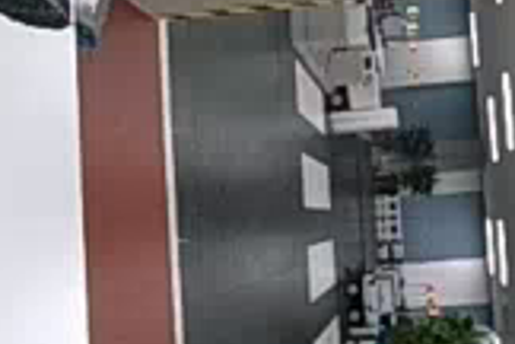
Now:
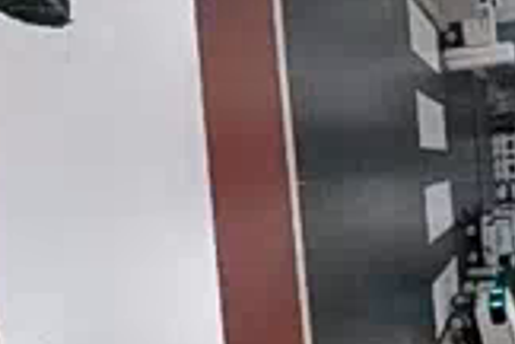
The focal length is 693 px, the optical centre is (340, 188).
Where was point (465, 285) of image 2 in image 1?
[346, 343]
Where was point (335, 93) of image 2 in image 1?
[220, 152]
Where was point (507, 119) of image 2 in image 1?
[389, 181]
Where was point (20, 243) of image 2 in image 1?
out of view
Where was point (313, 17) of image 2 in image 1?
[200, 77]
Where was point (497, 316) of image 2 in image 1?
out of view
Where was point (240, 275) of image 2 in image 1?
[114, 334]
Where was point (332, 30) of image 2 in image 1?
[219, 90]
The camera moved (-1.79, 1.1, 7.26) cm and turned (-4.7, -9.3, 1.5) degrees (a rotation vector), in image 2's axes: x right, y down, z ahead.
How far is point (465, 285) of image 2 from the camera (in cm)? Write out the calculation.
In image 1: (346, 343)
Lens distortion: small
Corrected for the turn = (346, 343) rotated by (4.7, 9.3, -1.5) degrees = (462, 284)
Disparity in x = 462 - 465 = -3 px, too small to triangulate
Estimated depth ≈ 868.0 cm
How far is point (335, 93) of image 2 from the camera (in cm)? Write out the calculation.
In image 1: (220, 152)
Lens distortion: small
Corrected for the turn = (220, 152) rotated by (4.7, 9.3, -1.5) degrees = (332, 97)
Disparity in y = 97 - 93 = 4 px, too small to triangulate
Estimated depth ≈ 410.0 cm
